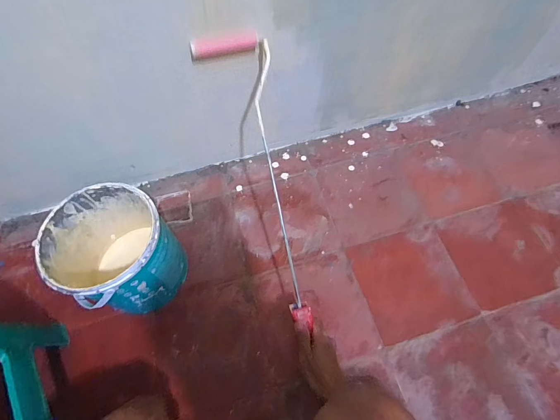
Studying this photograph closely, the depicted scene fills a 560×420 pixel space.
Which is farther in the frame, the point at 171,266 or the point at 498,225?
the point at 498,225

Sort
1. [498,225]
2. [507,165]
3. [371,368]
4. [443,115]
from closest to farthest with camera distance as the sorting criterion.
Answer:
[371,368] < [498,225] < [507,165] < [443,115]

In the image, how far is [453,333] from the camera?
584mm

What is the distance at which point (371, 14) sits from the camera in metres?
0.566

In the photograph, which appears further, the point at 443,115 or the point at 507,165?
the point at 443,115

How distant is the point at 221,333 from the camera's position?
61.8 cm

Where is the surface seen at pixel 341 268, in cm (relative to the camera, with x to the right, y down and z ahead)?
(12.6, 12.0, 66.4)

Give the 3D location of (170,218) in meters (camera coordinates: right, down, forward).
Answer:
(-0.244, 0.020, 0.717)

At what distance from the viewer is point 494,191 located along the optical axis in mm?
738

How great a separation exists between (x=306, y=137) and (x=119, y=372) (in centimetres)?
63.2

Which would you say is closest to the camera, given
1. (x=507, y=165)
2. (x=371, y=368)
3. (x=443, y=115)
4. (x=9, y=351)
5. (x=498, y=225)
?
(x=9, y=351)

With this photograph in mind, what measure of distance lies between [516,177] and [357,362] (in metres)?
0.580

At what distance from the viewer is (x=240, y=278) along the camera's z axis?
652 millimetres

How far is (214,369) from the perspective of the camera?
59.3 cm

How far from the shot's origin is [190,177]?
0.764m

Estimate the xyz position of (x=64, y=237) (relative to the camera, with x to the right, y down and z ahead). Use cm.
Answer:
(-37.1, 4.8, 55.5)

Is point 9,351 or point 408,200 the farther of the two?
point 408,200

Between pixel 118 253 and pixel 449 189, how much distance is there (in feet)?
2.436

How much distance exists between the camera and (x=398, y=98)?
78.4 cm

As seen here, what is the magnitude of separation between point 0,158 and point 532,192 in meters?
1.133

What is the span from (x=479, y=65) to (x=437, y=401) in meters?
0.737

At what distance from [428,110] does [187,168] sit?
64.2cm

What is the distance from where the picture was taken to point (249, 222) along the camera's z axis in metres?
0.713
